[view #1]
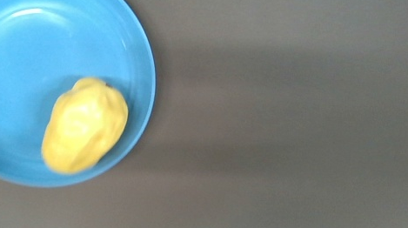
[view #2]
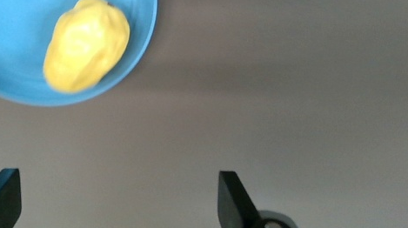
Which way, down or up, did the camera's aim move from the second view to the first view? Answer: up
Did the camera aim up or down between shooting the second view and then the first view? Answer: up
